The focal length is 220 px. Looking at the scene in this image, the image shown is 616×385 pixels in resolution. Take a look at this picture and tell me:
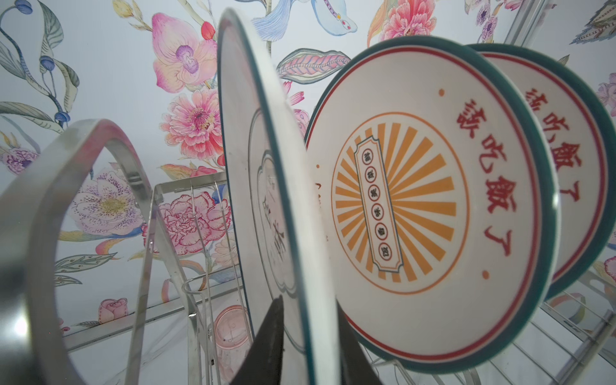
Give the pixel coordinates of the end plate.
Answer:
(266, 167)

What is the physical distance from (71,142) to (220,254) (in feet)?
1.399

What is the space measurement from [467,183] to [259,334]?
11.7 cm

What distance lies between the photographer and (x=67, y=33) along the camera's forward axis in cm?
24.1

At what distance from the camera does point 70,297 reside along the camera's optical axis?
38.5 cm

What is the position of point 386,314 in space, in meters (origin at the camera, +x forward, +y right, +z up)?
(0.154, 0.058, -0.085)

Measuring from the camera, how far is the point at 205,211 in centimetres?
42.7

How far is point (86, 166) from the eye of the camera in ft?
0.329

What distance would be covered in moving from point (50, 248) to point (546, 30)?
0.818m

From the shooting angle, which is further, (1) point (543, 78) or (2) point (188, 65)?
(2) point (188, 65)

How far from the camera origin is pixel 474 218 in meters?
0.109

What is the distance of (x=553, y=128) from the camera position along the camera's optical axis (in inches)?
5.12

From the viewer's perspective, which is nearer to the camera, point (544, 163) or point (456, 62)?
point (544, 163)

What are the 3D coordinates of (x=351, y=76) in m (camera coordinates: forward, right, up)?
(0.168, 0.036, 0.080)

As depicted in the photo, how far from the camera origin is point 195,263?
0.469 metres

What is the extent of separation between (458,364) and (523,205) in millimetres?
76

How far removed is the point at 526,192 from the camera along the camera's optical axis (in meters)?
0.084

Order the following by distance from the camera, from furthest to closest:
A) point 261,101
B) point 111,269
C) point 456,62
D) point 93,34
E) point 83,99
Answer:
point 111,269
point 83,99
point 93,34
point 456,62
point 261,101
